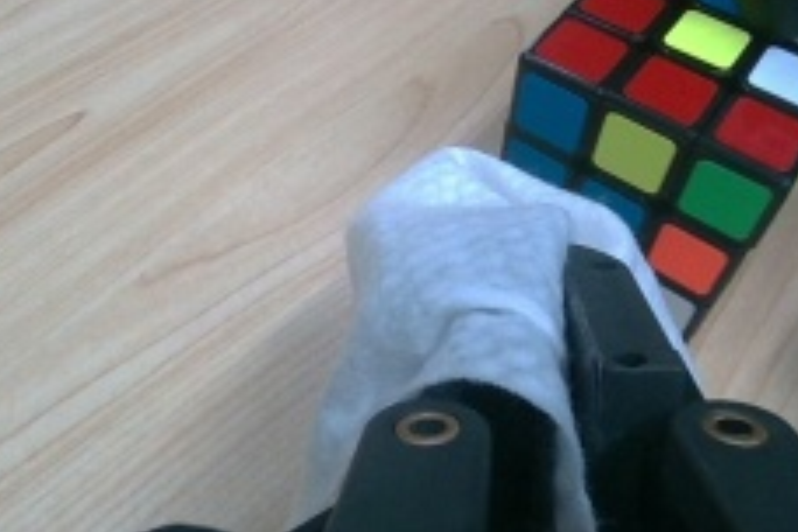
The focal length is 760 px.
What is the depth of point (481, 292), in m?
0.093
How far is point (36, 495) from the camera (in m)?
0.148
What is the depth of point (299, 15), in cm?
23.6
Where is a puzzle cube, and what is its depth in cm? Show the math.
Location: (673, 106)
Endpoints: (548, 29), (787, 188)
Size in the image = √((787 - 548)² + (188 - 29)²) = 287 px
Actual size ≈ 5.7 cm
Distance = focal length × actual size / size in the image = 760 × 5.7 / 287 = 15.1 cm
